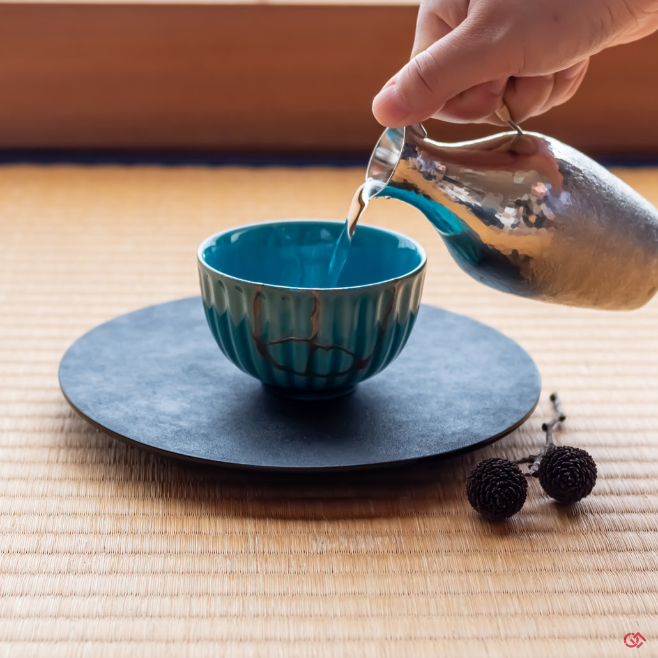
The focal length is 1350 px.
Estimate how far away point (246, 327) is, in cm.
53.0
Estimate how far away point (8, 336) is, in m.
0.657
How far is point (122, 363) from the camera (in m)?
0.579
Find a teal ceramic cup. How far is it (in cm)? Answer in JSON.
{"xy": [302, 303], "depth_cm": 51.8}
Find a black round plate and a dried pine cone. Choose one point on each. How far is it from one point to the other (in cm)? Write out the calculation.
Black round plate: at (273, 432), depth ≈ 52.3 cm
Dried pine cone: at (497, 488), depth ≈ 49.6 cm
Offset across the image ≈ 8.5 cm
Depth offset = 52.3 - 49.6 = 2.7 cm
Straight-line distance = √(offset across the image² + depth offset²) = √(8.5² + 2.7²) = 8.9 cm
